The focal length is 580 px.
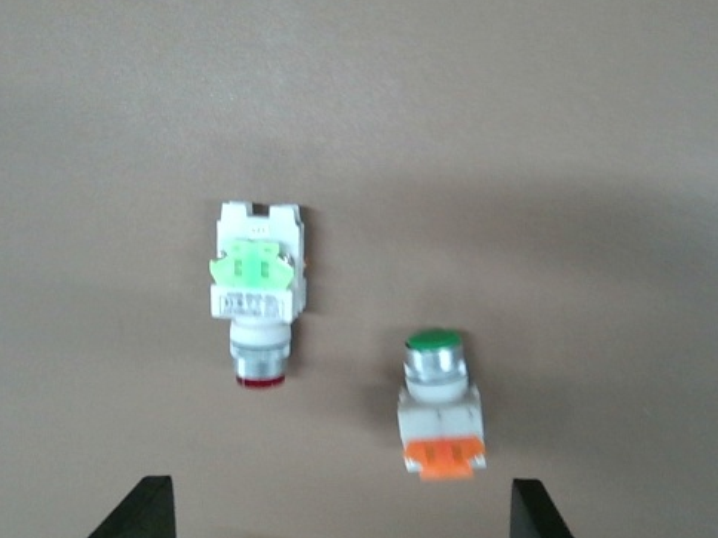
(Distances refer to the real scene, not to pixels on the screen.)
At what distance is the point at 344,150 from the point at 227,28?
0.074 m

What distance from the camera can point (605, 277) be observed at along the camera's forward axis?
258 millimetres

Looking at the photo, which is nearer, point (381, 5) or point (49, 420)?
point (381, 5)

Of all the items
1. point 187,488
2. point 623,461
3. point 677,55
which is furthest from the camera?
point 187,488

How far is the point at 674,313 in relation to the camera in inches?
10.11

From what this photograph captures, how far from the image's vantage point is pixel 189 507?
1.015ft

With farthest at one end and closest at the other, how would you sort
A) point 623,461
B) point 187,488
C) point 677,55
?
1. point 187,488
2. point 623,461
3. point 677,55

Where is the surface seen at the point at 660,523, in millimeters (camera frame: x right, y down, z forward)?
(151, 128, 276)

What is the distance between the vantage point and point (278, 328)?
0.867ft

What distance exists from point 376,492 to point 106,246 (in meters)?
0.184

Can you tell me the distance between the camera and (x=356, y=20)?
253mm

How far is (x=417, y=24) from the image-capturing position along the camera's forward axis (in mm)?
250

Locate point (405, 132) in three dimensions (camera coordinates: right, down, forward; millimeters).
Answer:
(21, -61, 259)

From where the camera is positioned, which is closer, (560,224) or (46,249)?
(560,224)

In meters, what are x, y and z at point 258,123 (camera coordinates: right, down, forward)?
(-0.046, -0.066, 0.267)

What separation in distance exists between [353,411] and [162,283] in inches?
4.50

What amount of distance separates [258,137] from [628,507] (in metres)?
0.255

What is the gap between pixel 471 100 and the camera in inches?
9.94

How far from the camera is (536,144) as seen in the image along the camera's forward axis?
0.252 meters

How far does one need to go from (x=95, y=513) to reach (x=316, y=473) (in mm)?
130

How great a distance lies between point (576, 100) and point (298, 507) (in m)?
0.242

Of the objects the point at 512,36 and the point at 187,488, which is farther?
the point at 187,488

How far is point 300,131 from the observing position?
0.265 m
